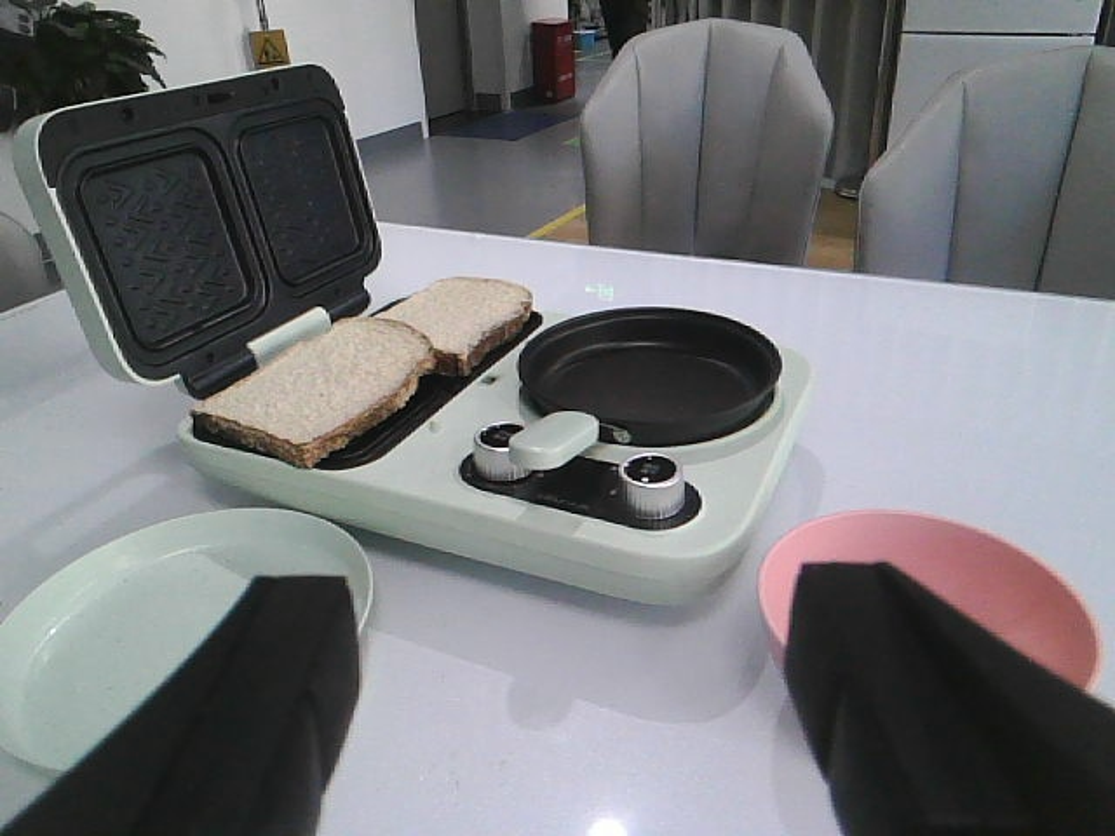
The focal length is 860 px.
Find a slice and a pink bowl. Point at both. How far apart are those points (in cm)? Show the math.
Slice: at (335, 384), depth ≈ 53.1 cm
Pink bowl: at (985, 575), depth ≈ 39.6 cm
Offset in the image plane ≈ 34.5 cm
Depth offset = 53.1 - 39.6 = 13.5 cm
Distance = sqrt(offset in the image plane^2 + depth offset^2) = sqrt(34.5^2 + 13.5^2) = 37.0 cm
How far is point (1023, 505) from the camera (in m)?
0.516
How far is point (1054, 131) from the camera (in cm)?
117.0
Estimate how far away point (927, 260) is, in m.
1.228
